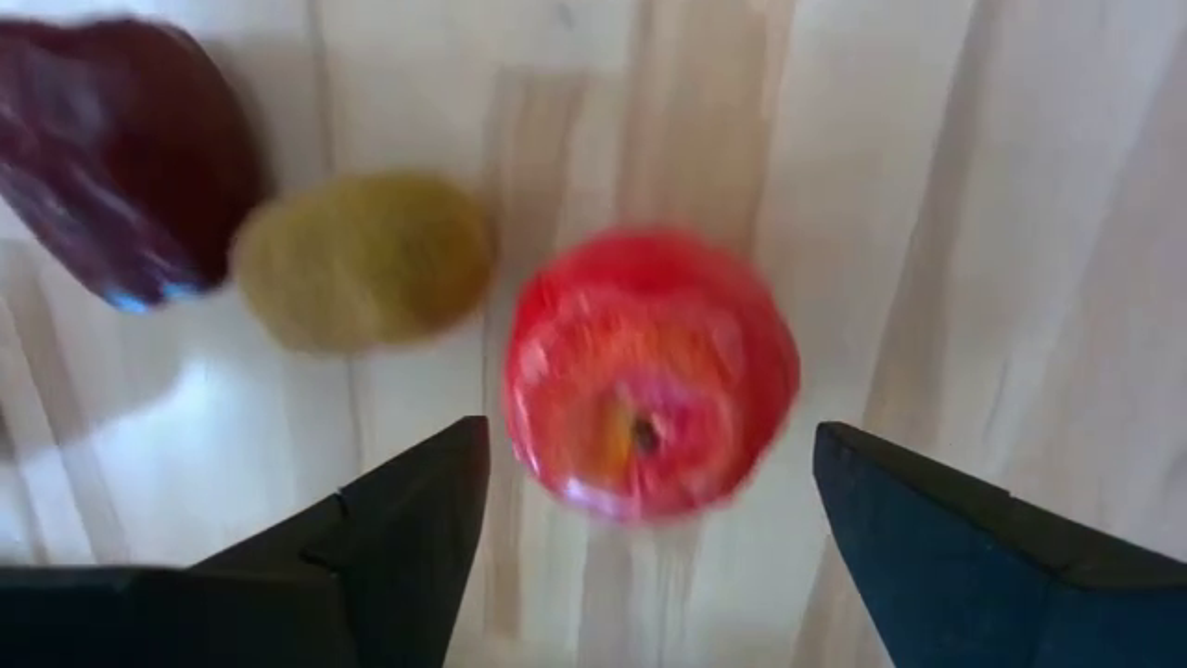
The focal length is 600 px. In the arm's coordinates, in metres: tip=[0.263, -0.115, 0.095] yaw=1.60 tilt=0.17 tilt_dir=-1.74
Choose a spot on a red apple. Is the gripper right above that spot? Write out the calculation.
Red apple: at (650, 373)
Spot straight below the gripper: (663, 391)
Gap right in the picture ≈ -0.004 m
Gap up in the picture ≈ 0.004 m
Picture right, in the arm's axes = (cos(yaw), sin(yaw)) = (cos(1.60), sin(1.60)) = (-0.029, 1.000)
Picture up, in the arm's axes = (-sin(yaw), cos(yaw)) = (-1.000, -0.029)
Move = gap right * picture right + gap up * picture up = -0.004 * (-0.029, 1.000) + 0.004 * (-1.000, -0.029) = (-0.004, -0.004) m
Target = tip + move = (0.263, -0.115) + (-0.004, -0.004) = (0.259, -0.119) m
Length of the move = sqrt((-0.004)^2 + (-0.004)^2) = 0.006 m
Lined up (within 0.02 m)? 0.006 < 0.02, so yes
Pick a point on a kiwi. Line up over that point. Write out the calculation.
Kiwi: at (362, 262)
Spot straight below the gripper: (663, 391)
Gap right in the picture ≈ -0.081 m
Gap up in the picture ≈ 0.022 m
Picture right, in the arm's axes = (cos(yaw), sin(yaw)) = (cos(1.60), sin(1.60)) = (-0.029, 1.000)
Picture up, in the arm's axes = (-sin(yaw), cos(yaw)) = (-1.000, -0.029)
Move = gap right * picture right + gap up * picture up = -0.081 * (-0.029, 1.000) + 0.022 * (-1.000, -0.029) = (-0.020, -0.082) m
Target = tip + move = (0.263, -0.115) + (-0.020, -0.082) = (0.243, -0.197) m
Length of the move = sqrt((-0.020)^2 + (-0.082)^2) = 0.084 m
Lined up before moving (within 0.02 m)? 0.084 >= 0.02, so no
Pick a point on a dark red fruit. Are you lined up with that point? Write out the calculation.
Dark red fruit: at (121, 156)
Spot straight below the gripper: (663, 391)
Gap right in the picture ≈ -0.147 m
Gap up in the picture ≈ 0.049 m
Picture right, in the arm's axes = (cos(yaw), sin(yaw)) = (cos(1.60), sin(1.60)) = (-0.029, 1.000)
Picture up, in the arm's axes = (-sin(yaw), cos(yaw)) = (-1.000, -0.029)
Move = gap right * picture right + gap up * picture up = -0.147 * (-0.029, 1.000) + 0.049 * (-1.000, -0.029) = (-0.045, -0.148) m
Target = tip + move = (0.263, -0.115) + (-0.045, -0.148) = (0.218, -0.263) m
Length of the move = sqrt((-0.045)^2 + (-0.148)^2) = 0.155 m
Lined up (within 0.02 m)? 0.155 >= 0.02, so no
